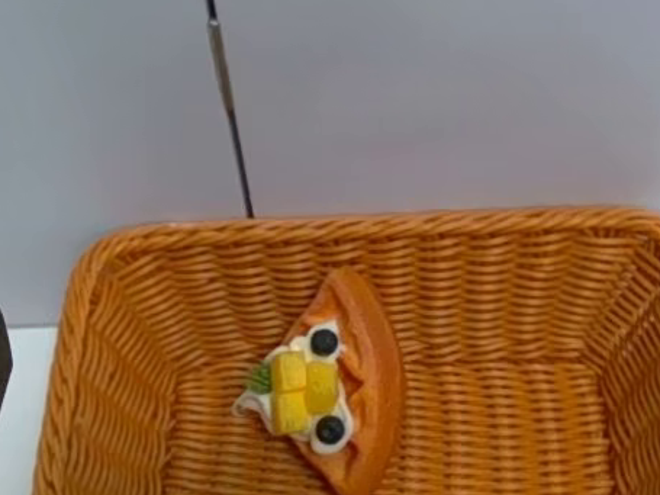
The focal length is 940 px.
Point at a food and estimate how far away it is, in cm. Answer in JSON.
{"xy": [324, 391], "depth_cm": 42.1}
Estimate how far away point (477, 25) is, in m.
0.369
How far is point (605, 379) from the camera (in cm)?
48.1
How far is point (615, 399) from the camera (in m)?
0.470
